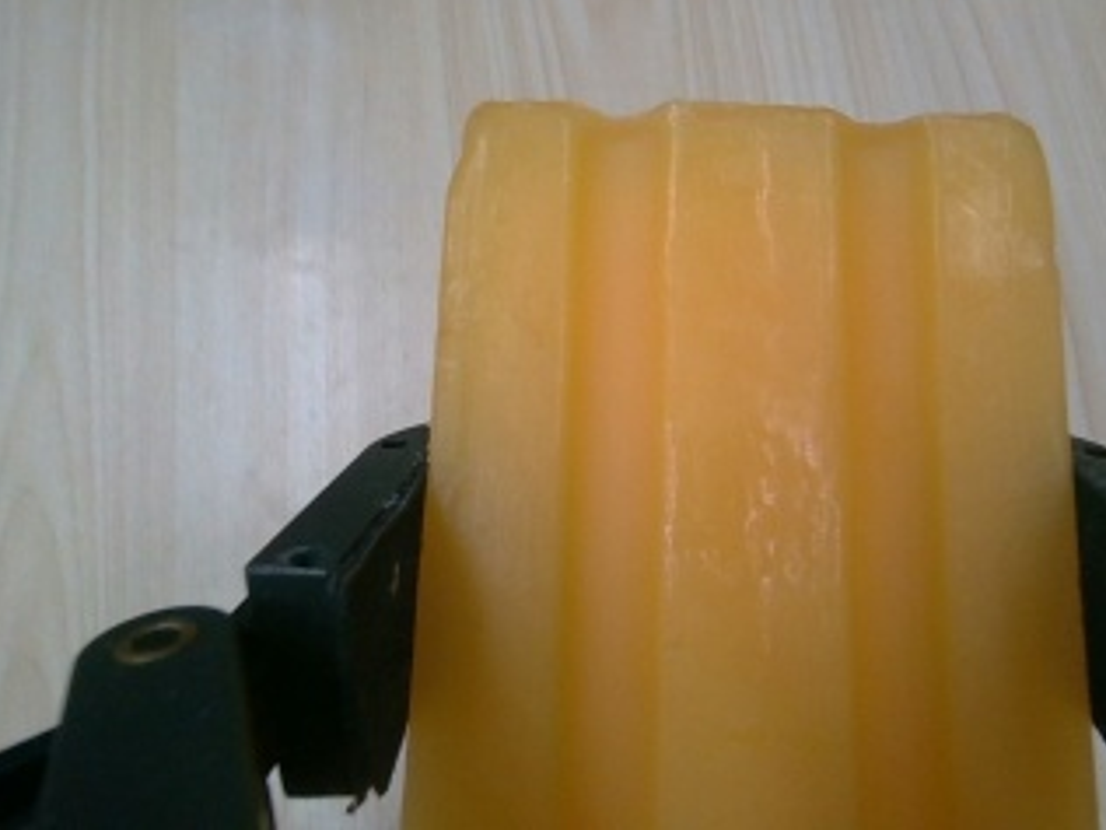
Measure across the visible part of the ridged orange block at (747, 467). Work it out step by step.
Real span ≈ 6.6 cm
Endpoints: (432, 467), (1069, 467)
Apparent span = 1069 − 432 = 637 px
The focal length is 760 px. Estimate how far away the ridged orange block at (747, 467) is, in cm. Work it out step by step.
Depth = focal length × real span / apparent span = 760 × 6.6 / 637 = 7.9 cm
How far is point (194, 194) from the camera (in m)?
0.23
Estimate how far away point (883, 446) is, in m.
0.08
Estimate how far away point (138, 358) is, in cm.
21.5
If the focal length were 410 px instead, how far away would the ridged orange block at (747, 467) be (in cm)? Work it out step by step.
Depth = focal length × real span / apparent span = 410 × 6.6 / 637 = 4.2 cm
